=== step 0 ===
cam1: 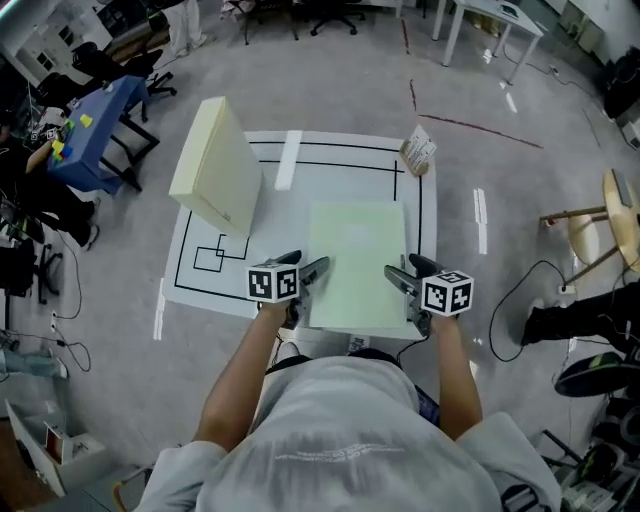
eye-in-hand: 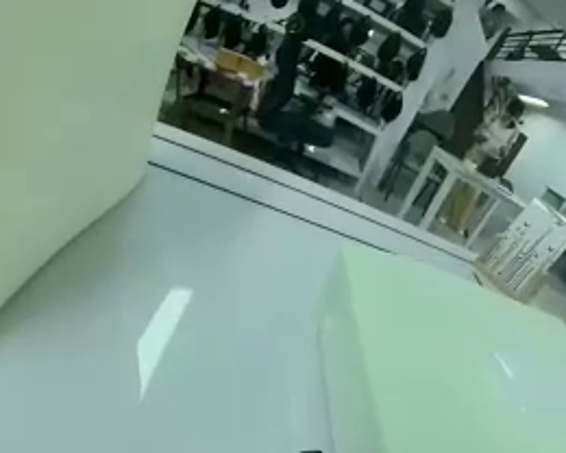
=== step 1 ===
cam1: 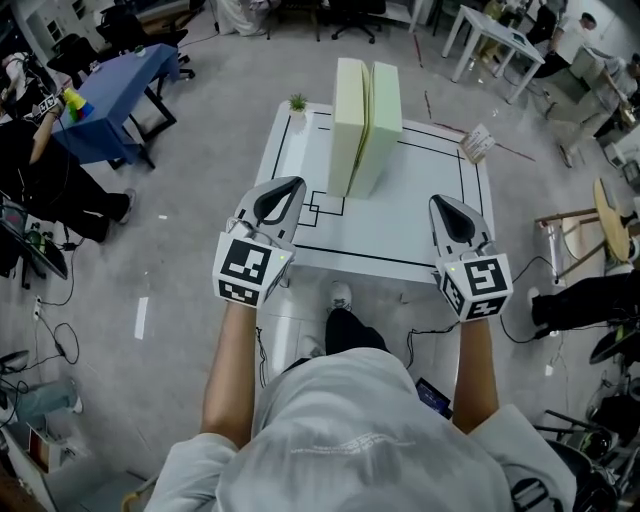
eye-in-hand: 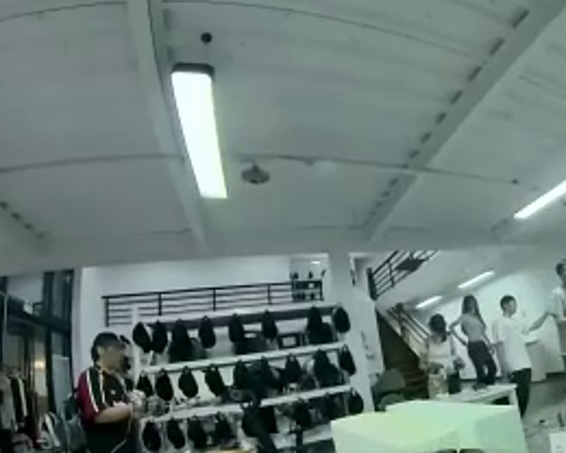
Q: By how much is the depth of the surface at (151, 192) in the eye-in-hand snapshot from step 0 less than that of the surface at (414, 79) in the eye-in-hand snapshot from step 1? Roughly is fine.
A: 6 feet
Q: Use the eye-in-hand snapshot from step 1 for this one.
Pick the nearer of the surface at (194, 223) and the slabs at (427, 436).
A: the slabs at (427, 436)
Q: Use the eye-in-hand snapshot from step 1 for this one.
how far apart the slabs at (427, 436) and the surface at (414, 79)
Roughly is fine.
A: 7 feet
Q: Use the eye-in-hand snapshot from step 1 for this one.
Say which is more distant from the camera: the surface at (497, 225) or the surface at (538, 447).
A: the surface at (497, 225)
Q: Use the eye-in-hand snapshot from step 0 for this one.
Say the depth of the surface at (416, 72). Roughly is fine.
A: 8 feet
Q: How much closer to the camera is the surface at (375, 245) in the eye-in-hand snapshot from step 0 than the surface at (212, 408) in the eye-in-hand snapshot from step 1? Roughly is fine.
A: 8 feet
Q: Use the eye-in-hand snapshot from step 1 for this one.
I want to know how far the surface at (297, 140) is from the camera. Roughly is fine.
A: 9 feet
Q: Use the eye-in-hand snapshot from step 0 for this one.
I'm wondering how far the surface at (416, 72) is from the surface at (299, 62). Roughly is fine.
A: 3 feet
